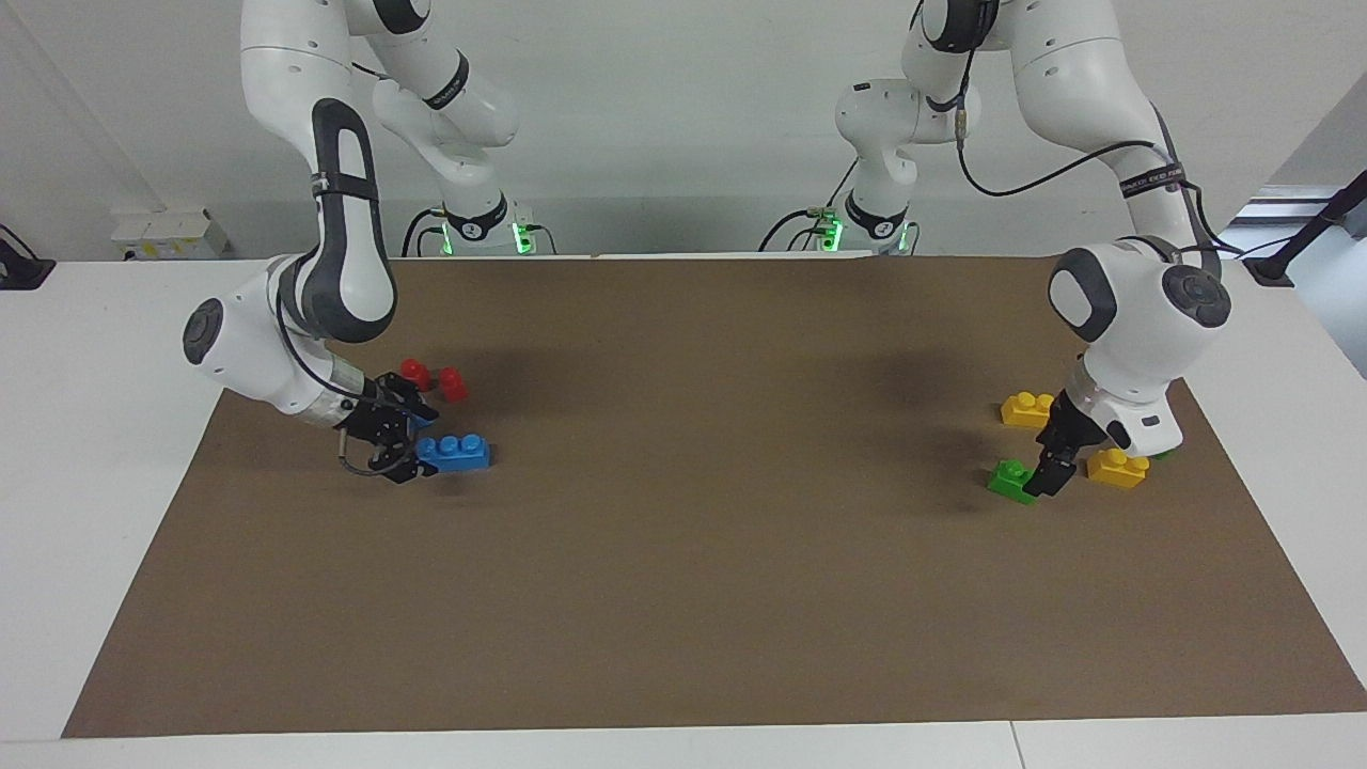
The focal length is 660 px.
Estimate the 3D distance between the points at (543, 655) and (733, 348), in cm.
56.2
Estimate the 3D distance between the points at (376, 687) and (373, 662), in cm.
3.0
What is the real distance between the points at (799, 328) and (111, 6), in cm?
163.0
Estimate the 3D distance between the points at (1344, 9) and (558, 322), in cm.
199.7
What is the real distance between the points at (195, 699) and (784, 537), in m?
0.761
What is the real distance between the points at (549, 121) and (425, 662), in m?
1.344
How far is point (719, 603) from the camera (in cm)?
86.9
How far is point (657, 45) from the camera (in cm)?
154.9
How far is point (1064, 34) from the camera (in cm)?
71.0
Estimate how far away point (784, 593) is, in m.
0.880
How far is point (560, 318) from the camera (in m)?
1.152
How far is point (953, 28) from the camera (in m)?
0.812
